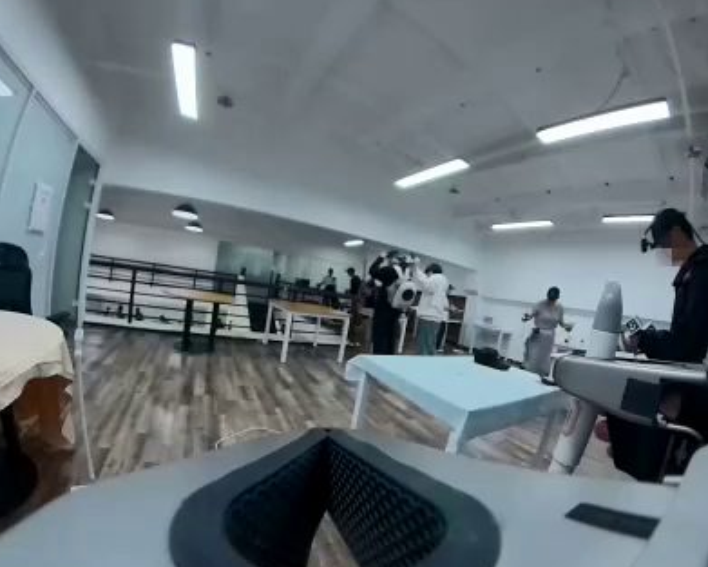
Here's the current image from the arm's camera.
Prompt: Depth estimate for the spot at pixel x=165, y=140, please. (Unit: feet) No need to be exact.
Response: 11 ft

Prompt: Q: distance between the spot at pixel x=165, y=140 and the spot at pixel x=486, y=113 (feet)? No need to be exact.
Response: 15 ft

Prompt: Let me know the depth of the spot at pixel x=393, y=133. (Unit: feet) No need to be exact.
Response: 13 ft

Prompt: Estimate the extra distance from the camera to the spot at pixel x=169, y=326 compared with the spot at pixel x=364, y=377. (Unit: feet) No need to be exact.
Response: 7 ft

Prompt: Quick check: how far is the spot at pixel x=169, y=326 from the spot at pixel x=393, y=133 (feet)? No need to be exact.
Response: 15 ft

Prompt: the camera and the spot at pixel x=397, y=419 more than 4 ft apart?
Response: yes

